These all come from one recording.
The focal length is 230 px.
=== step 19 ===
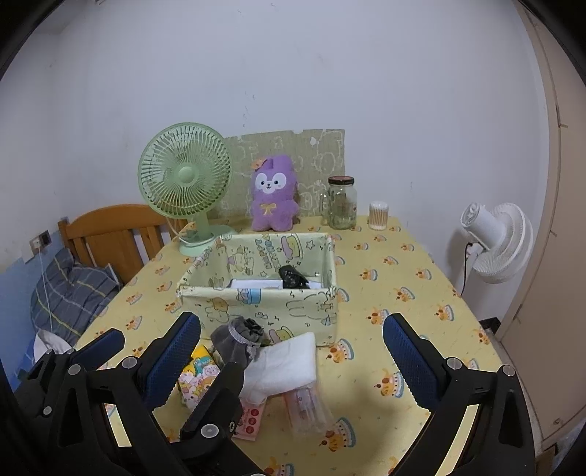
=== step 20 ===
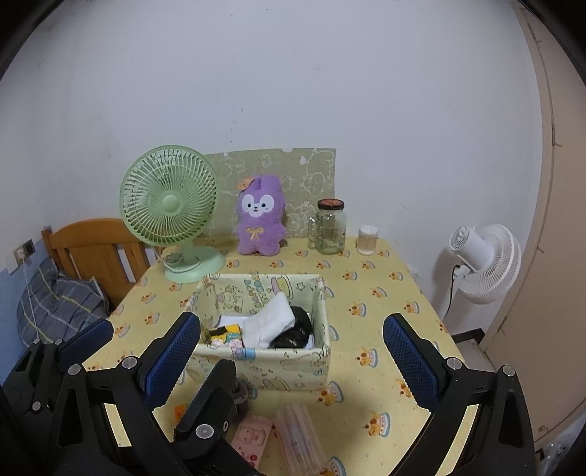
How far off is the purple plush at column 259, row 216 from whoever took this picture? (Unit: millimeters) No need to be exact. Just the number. 591
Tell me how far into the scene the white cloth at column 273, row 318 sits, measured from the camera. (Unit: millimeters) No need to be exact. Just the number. 316
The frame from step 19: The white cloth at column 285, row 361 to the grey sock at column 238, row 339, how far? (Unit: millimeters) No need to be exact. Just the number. 56
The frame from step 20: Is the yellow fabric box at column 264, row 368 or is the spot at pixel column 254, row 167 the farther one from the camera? spot at pixel column 254, row 167
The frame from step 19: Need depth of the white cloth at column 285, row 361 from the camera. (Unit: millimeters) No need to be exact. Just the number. 214
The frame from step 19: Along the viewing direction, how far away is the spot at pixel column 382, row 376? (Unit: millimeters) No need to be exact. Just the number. 225
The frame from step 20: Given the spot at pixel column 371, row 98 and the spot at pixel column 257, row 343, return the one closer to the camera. spot at pixel column 257, row 343
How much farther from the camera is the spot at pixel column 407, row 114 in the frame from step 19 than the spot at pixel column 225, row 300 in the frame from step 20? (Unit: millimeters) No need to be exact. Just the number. 169
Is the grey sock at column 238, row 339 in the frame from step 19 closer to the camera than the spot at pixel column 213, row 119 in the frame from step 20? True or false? True.
